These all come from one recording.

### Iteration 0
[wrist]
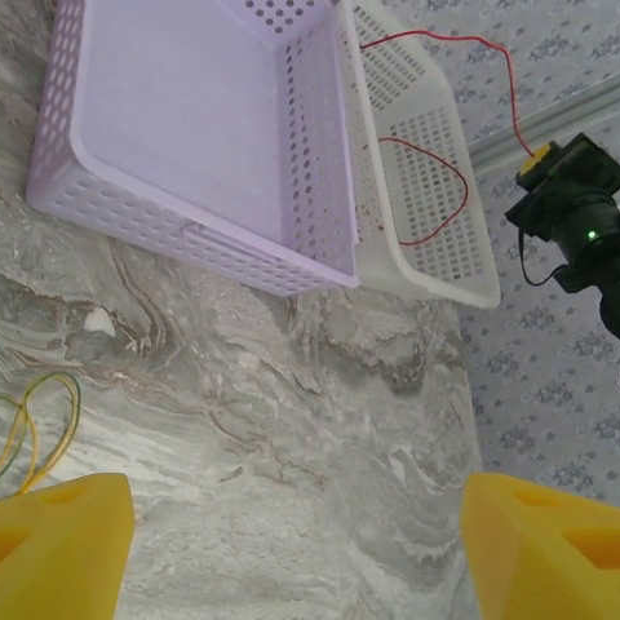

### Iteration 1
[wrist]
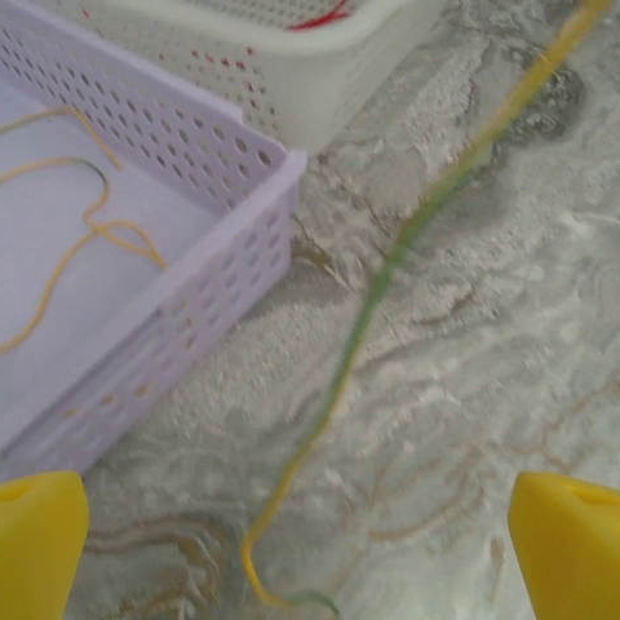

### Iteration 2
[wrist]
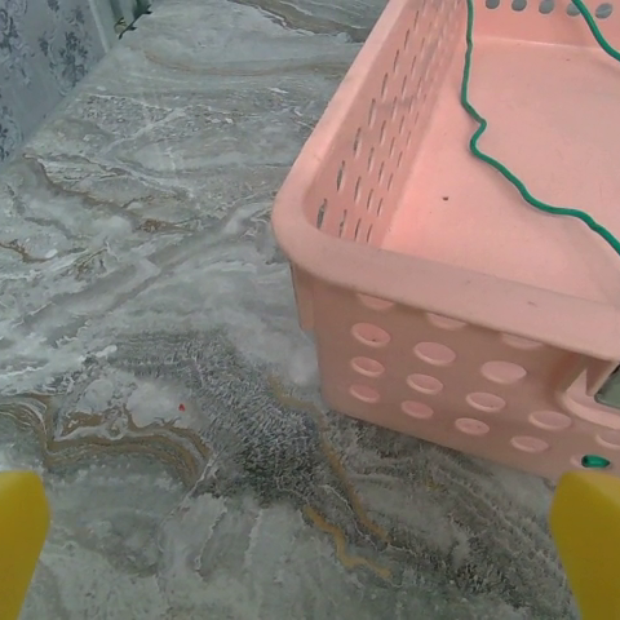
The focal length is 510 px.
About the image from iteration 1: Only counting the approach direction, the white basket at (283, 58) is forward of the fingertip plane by 17.7cm.
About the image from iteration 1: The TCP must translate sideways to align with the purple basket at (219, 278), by 3.3cm to the left.
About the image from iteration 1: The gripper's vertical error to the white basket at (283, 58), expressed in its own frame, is 7.6cm up.
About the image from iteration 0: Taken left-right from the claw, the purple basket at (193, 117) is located 9.0cm to the left.
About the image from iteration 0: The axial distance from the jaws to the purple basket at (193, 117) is 40.3cm.
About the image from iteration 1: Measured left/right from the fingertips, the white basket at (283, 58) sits 0.6cm to the left.
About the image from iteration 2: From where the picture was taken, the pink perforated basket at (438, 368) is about 11.3cm away.
